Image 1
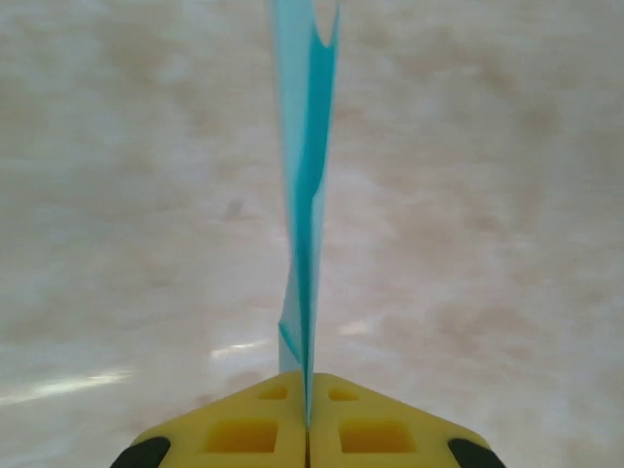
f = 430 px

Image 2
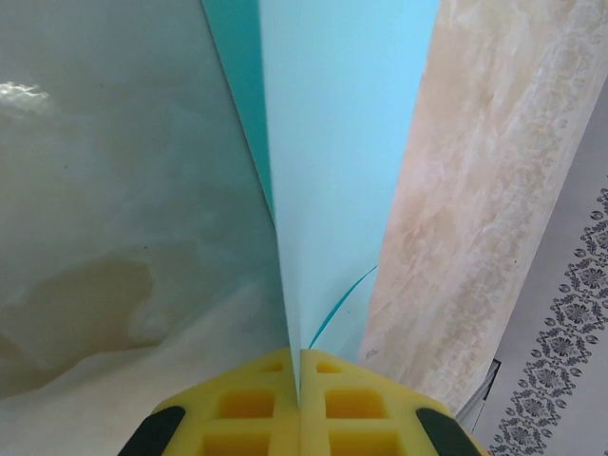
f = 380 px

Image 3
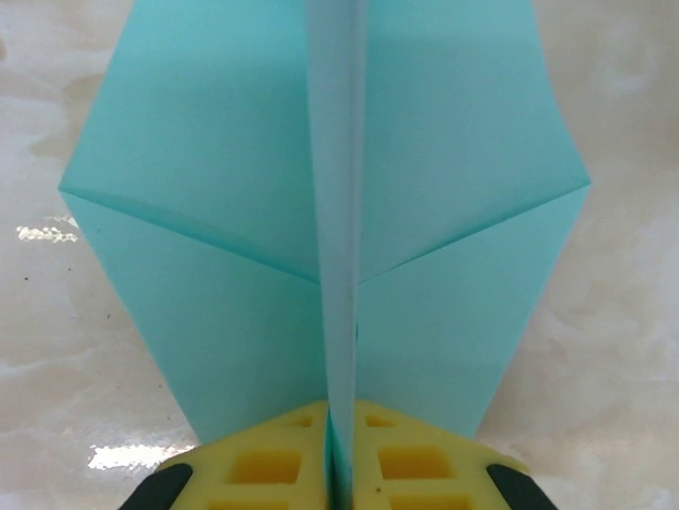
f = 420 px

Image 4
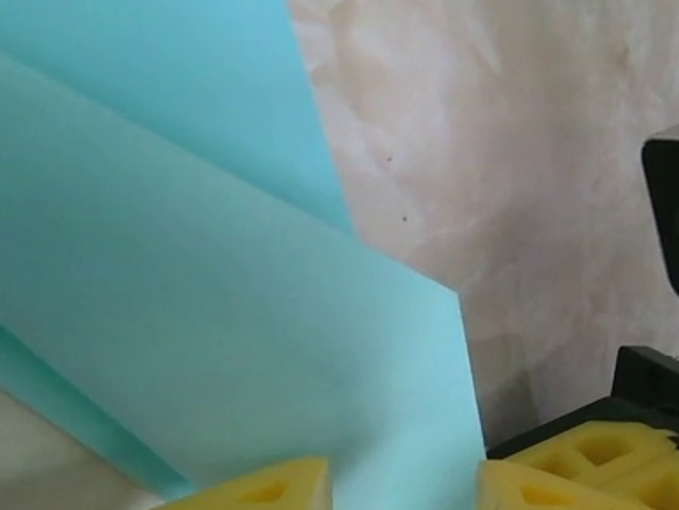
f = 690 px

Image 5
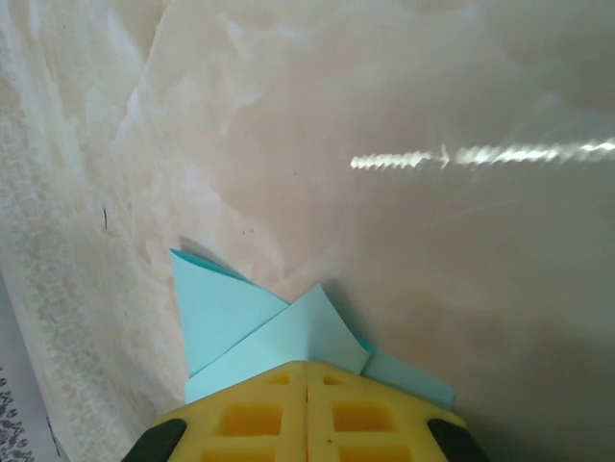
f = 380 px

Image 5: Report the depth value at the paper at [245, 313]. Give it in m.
0.108
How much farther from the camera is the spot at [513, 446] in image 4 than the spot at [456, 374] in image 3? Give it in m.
0.043
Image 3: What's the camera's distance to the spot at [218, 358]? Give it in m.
0.092
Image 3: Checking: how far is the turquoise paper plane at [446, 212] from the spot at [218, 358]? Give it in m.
0.058
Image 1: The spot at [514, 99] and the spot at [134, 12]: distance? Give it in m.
0.300
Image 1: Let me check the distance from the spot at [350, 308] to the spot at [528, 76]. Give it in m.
0.267
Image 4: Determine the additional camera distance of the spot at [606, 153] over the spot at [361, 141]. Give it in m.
0.081
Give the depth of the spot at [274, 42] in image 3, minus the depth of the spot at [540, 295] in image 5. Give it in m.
0.032
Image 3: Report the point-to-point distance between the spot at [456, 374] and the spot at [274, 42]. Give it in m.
0.081
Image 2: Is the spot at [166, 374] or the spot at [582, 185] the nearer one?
spot at [166, 374]
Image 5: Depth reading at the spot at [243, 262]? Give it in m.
0.103
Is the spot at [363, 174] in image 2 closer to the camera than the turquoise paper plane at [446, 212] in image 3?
No.
